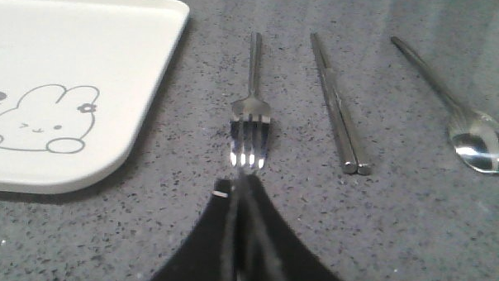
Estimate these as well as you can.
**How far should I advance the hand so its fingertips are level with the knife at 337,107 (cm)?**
~15.3cm

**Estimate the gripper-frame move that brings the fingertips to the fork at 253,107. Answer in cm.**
Right: 0.9cm, down: 2.6cm, forward: 14.2cm

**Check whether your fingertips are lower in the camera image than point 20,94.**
Yes

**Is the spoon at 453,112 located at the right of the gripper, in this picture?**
Yes

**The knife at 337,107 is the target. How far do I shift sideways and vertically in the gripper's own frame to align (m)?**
Right: 0.066m, down: 0.030m

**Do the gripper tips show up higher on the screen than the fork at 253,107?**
No

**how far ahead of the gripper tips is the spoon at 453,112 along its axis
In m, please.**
~0.157m

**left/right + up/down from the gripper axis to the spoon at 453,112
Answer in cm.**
Right: 14.4cm, down: 3.5cm

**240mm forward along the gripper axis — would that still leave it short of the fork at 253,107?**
No

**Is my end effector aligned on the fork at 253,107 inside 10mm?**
No

